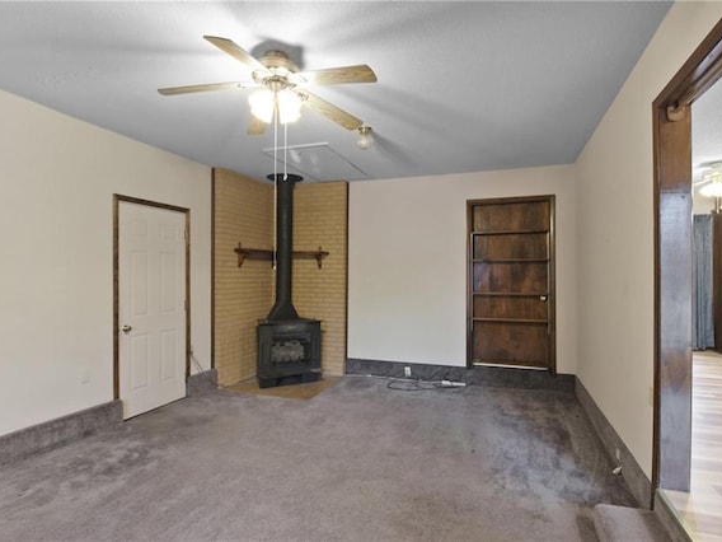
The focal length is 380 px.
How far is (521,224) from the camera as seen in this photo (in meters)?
4.70

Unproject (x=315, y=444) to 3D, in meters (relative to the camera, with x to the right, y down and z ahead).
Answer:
(-0.36, 1.40, 3.02)

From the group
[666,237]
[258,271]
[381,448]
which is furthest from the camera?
[258,271]

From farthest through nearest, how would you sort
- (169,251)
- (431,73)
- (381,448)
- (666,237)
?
(169,251), (381,448), (431,73), (666,237)

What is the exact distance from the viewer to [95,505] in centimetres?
220

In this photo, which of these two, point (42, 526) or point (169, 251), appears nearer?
point (42, 526)

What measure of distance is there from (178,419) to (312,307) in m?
2.28

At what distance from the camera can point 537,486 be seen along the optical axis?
94.4 inches

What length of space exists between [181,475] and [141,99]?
2.65m

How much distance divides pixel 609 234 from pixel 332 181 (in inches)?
136

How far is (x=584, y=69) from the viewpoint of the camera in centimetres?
227

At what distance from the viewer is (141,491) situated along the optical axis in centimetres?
234

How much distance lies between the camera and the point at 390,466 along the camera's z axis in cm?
267

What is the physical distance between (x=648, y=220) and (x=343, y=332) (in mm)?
3803

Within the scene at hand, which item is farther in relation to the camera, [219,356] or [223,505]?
[219,356]

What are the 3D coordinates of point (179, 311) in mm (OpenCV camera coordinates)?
(-1976, 436, 4089)

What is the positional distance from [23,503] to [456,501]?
2570 mm

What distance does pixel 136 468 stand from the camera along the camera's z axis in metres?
2.62

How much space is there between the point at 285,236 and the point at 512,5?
3867 millimetres

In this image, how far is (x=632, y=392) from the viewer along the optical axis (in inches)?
91.6

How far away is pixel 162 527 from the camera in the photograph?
6.61 ft

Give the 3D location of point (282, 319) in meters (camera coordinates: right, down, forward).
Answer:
(-1.00, 0.63, 4.81)

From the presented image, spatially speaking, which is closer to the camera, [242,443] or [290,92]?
[290,92]
